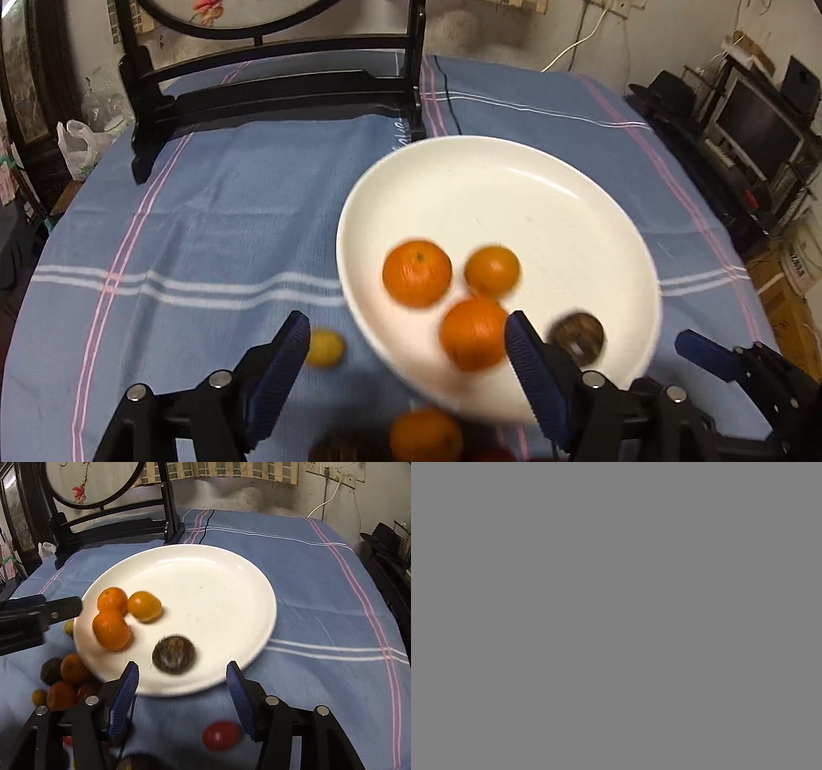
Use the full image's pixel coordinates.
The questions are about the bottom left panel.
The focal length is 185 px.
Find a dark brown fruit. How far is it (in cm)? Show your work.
Location: (173, 653)
Edge pixels: (154, 648), (194, 661)
Apparent size = √((194 − 154)² + (661 − 648)²) = 42 px
True size ≈ 4.1 cm
Distance from the camera = focal length × true size ÷ apparent size = 185 × 4.1 ÷ 42 = 18.1 cm
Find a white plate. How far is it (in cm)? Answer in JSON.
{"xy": [212, 594], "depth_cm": 24.9}
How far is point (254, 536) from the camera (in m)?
0.373
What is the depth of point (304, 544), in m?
0.330
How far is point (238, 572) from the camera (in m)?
0.255
